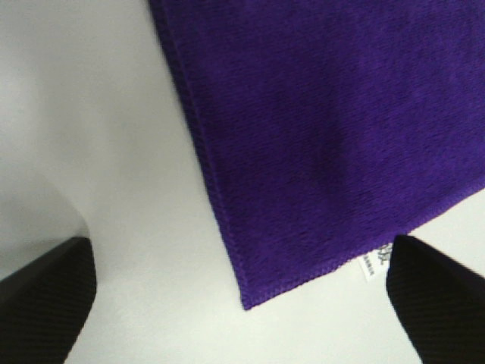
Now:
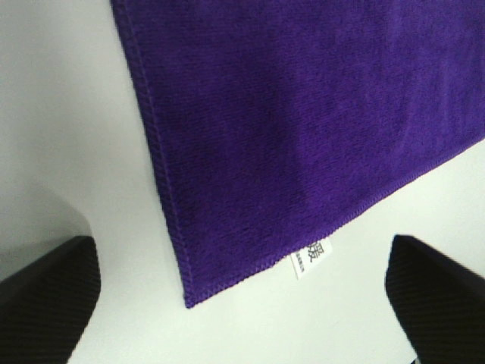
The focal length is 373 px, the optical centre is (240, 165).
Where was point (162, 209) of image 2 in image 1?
[214, 216]
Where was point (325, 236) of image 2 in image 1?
hidden
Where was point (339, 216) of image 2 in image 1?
[414, 216]
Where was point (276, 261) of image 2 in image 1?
[340, 265]
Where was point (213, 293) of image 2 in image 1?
[270, 297]
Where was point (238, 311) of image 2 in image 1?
[299, 314]
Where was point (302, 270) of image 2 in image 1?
[371, 273]
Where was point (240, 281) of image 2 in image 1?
[299, 285]
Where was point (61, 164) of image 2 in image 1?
[114, 180]
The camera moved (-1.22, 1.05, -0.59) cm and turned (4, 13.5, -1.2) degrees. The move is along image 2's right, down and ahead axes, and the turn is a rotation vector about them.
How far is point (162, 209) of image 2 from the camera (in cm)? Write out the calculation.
Same point in image 1: (214, 216)
Lens distortion: small
Without the rotation = (214, 216) rotated by (-4, -13.5, 1.2) degrees = (120, 244)
Shift in x = 120 - 162 = -42 px
Pixels from centre = 120 - 240 = -120 px
Depth = (focal length * move right - pixels from centre * move ahead) / shift = (373 * (-1.22) - (-120) * (-0.59)) / (-42) = (-455.06 - 70.8) / (-42) = -525.86 / (-42) = 12.5 cm
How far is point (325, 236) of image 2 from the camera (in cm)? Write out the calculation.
Same point in image 1: hidden, so can't triangulate
Depth ≈ 17.1 cm
